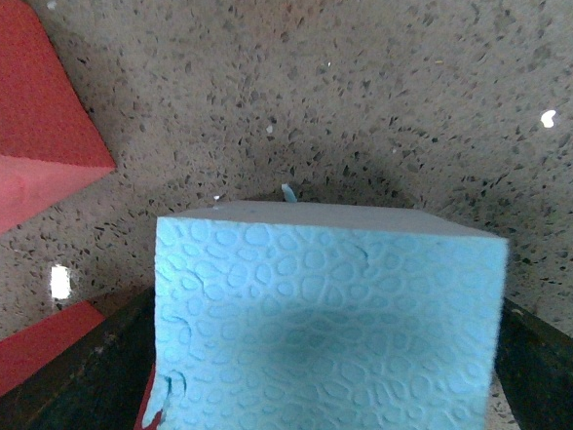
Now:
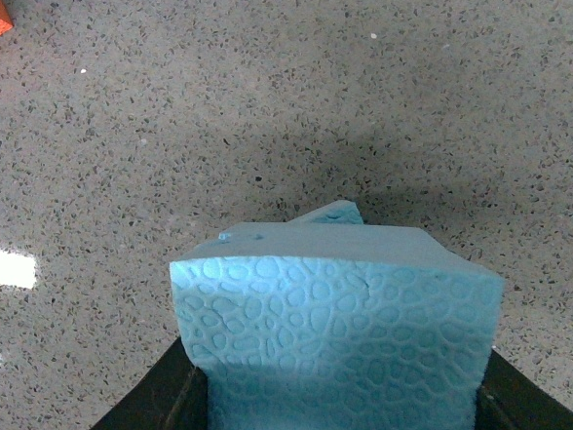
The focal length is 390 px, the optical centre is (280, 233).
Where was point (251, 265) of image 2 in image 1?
moved
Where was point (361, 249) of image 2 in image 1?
moved
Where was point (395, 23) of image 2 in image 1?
out of view
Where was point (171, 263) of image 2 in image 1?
moved
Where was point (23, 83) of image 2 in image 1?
out of view
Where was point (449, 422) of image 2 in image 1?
on the gripper
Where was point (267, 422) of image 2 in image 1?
moved
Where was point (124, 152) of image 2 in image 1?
out of view
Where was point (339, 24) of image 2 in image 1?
out of view
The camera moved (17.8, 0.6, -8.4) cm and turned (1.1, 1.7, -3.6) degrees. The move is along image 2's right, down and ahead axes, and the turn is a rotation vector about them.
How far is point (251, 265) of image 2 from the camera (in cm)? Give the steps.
Match in image 1: it moved, so can't triangulate
Depth ≈ 6.7 cm
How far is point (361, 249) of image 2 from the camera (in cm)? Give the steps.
Match in image 1: it moved, so can't triangulate
Depth ≈ 7.6 cm
